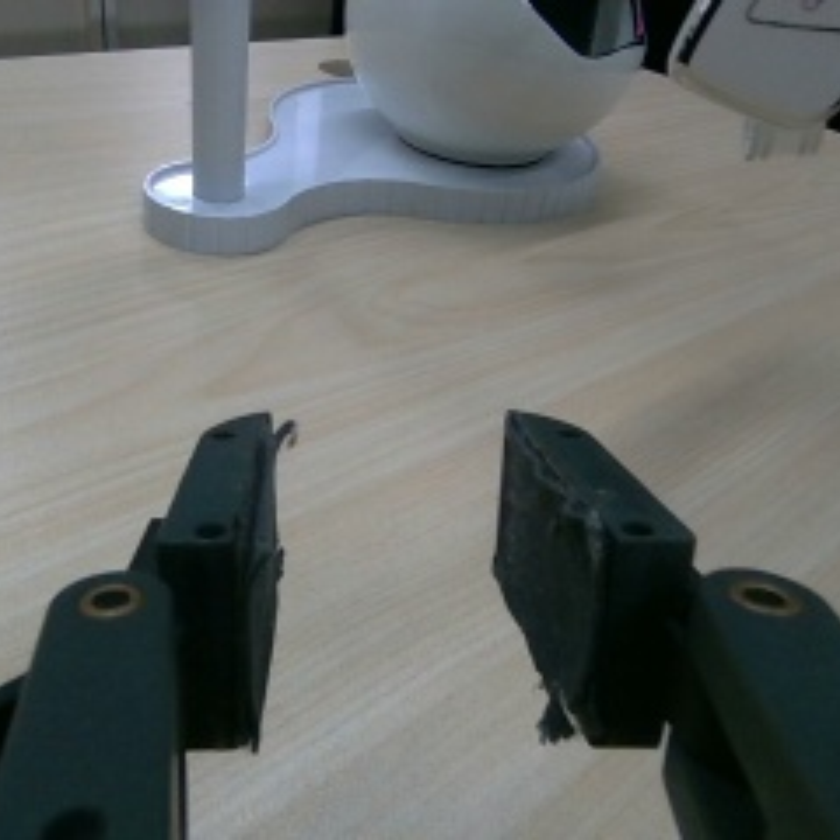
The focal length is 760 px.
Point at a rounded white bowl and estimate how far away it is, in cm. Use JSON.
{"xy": [488, 82], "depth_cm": 30.3}
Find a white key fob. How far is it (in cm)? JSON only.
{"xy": [796, 54], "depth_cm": 18.6}
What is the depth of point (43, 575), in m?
0.162
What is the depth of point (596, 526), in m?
0.074
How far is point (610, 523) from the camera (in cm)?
7.3
